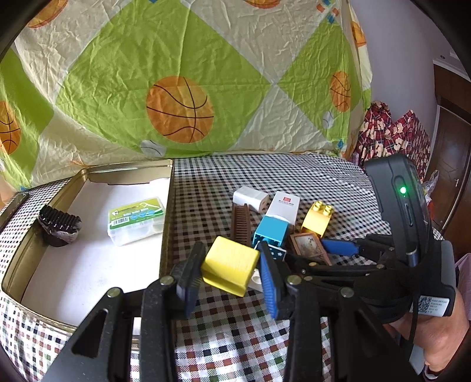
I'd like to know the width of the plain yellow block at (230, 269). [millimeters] roughly 29 millimeters
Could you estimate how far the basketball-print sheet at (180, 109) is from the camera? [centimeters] It's roughly 34.6 centimeters from the lens.
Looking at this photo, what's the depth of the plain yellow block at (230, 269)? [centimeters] The camera is 9.6 centimeters from the plain yellow block at (230, 269).
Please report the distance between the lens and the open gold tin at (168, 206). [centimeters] Looks like 18.9 centimeters.
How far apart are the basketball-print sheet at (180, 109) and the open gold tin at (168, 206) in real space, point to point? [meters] My estimate is 0.262 meters.
